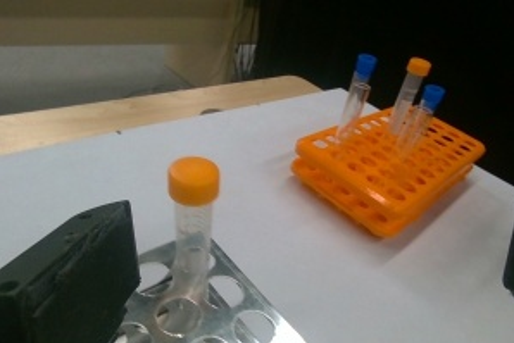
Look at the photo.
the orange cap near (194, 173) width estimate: 2 cm
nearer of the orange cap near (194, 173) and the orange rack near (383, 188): the orange cap
